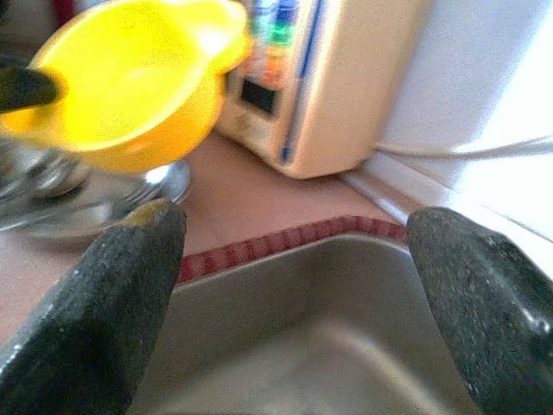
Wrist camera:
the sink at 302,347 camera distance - 0.388 meters
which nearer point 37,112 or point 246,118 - point 37,112
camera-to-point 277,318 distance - 0.357 meters
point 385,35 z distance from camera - 0.335 meters
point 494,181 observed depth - 0.357 meters
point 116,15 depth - 0.216 meters
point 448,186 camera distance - 0.395 meters
